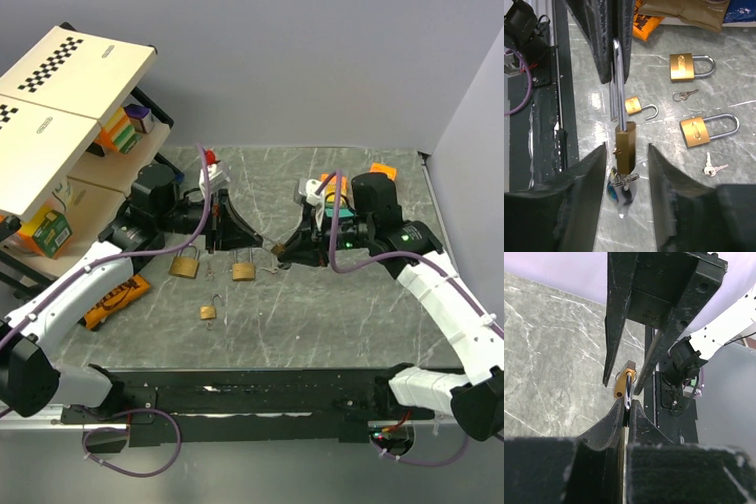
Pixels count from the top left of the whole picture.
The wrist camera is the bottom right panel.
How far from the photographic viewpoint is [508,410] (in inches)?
16.30

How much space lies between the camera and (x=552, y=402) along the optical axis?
45.3cm

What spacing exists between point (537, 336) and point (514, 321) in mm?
68

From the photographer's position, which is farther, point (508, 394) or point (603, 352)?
point (603, 352)

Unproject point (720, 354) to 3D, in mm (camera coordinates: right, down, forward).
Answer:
(344, -89, 771)

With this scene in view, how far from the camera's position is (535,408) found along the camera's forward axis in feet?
1.427

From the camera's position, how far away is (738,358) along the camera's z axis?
2.637 feet

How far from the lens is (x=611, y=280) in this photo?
150mm

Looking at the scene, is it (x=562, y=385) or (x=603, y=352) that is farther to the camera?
(x=603, y=352)

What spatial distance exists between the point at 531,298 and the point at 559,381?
0.935 ft

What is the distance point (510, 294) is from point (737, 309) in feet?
1.914

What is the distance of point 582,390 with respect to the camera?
49.4 centimetres

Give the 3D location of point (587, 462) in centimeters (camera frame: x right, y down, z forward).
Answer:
(-0.9, 1.8, 4.4)

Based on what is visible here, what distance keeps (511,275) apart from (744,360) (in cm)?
87.1

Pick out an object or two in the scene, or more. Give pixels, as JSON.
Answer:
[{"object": "padlock", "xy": [623, 384]}]

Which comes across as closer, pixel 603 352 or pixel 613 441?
pixel 613 441

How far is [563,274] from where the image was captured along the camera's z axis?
0.659 meters

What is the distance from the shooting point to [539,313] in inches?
22.71
